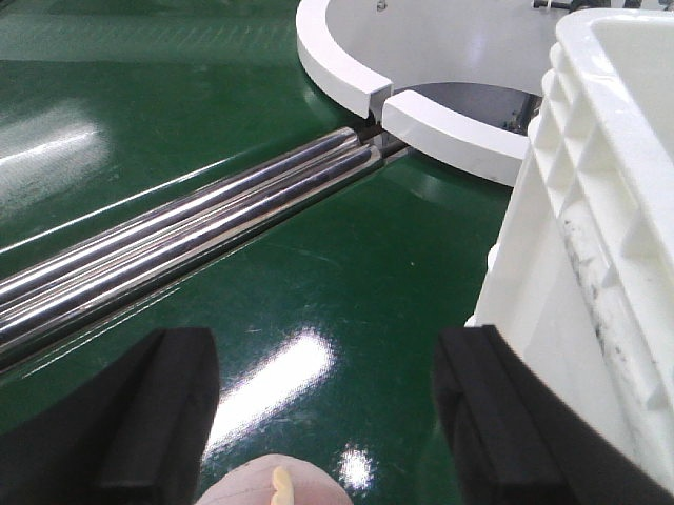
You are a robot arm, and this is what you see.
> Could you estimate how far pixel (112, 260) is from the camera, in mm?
approx. 434 mm
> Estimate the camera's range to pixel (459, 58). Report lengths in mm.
approx. 966 mm
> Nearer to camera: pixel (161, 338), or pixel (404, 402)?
pixel (161, 338)
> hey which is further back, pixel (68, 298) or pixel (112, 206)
pixel (112, 206)
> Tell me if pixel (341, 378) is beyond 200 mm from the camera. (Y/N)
Y
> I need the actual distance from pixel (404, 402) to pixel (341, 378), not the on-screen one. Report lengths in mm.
approx. 43 mm
